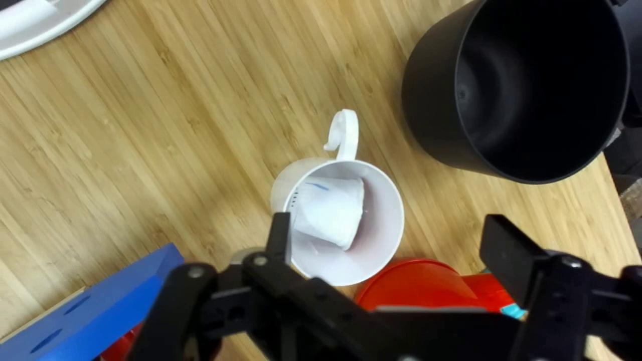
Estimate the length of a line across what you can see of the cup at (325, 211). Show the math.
Real size ≈ 4.1 cm
Edge pixels: (315, 236), (340, 179)
Size in pixels = sqrt((340 - 315)^2 + (236 - 179)^2) = 62 px
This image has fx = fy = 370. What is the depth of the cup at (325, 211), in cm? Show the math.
Distance from the camera = focal length * real size / size in pixels = 370 * 4.1 / 62 = 24.5 cm
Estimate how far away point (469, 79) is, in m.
0.306
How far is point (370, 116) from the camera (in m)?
0.290
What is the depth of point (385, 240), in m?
0.222
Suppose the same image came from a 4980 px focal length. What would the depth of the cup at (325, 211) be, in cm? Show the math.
Distance from the camera = focal length * real size / size in pixels = 4980 * 4.1 / 62 = 329.3 cm
